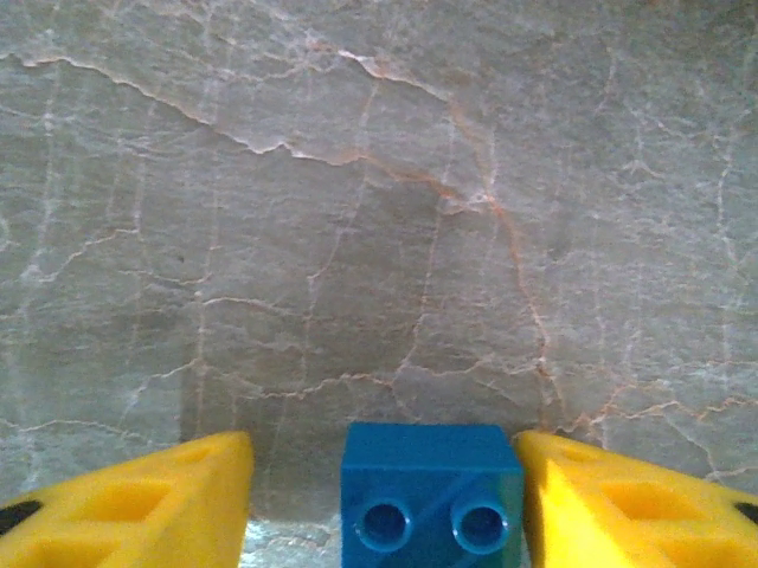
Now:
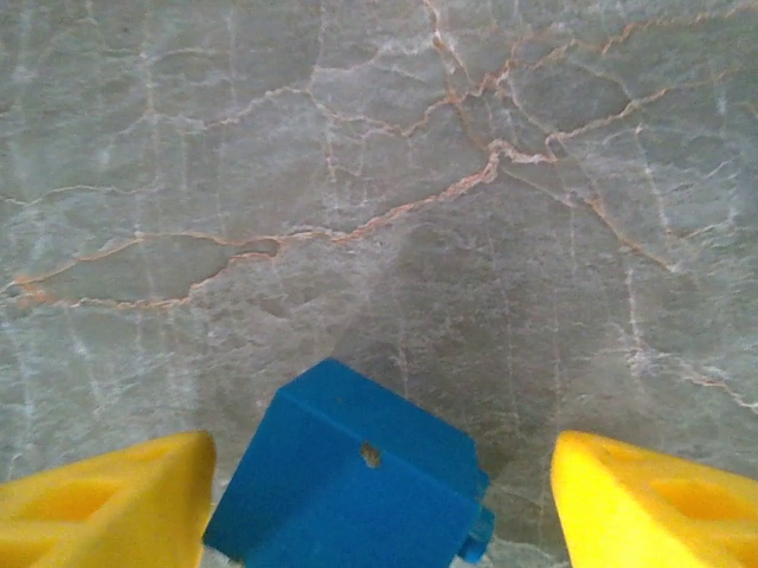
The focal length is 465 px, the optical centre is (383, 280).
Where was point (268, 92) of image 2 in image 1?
[344, 375]
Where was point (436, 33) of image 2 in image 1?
[541, 359]
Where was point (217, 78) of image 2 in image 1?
[286, 344]
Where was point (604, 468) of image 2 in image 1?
on the gripper
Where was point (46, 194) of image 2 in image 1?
[50, 423]
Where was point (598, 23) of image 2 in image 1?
[701, 390]
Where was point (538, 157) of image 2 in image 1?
hidden
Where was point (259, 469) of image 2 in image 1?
moved
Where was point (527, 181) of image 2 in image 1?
hidden
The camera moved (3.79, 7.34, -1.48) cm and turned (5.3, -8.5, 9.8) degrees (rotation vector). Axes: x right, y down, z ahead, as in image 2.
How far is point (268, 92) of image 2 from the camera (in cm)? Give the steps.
Match in image 1: (344, 375)
Lens distortion: small
Corrected for the turn = (344, 375) rotated by (-5.3, 8.5, -9.8) degrees = (434, 420)
Shift in y = 420 - 92 = 328 px
Pixels from centre = 420 - 280 = 140 px
Depth = (focal length * move down - pixels from centre * move ahead) / shift = (465 * 7.34 - 140 * (-1.48)) / 328 = (3413.1 - (-207.2)) / 328 = 3620.3 / 328 = 11.0 cm
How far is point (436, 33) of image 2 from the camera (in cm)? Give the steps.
Match in image 1: (541, 359)
Lens distortion: small
Corrected for the turn = (541, 359) rotated by (-5.3, 8.5, -9.8) degrees = (643, 374)
Shift in y = 374 - 33 = 341 px
Pixels from centre = 374 - 280 = 94 px
Depth = (focal length * move down - pixels from centre * move ahead) / shift = (465 * 7.34 - 94 * (-1.48)) / 341 = (3413.1 - (-139.12)) / 341 = 3552.22 / 341 = 10.4 cm
